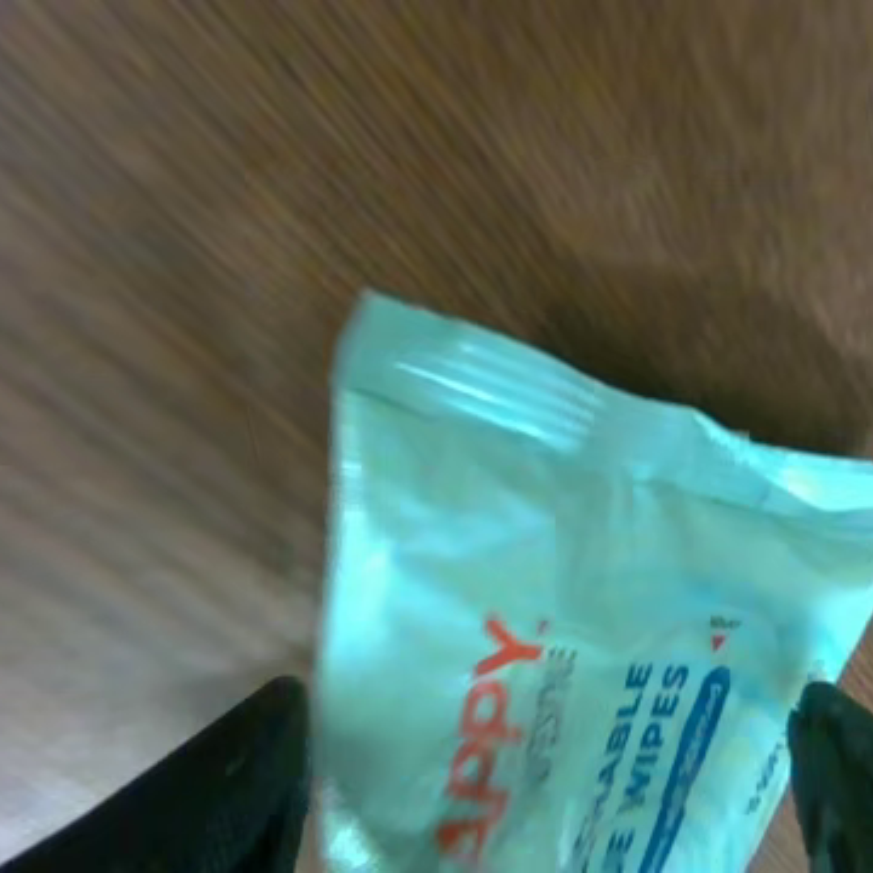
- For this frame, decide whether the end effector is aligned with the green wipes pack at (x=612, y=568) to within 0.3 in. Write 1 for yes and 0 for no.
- 0
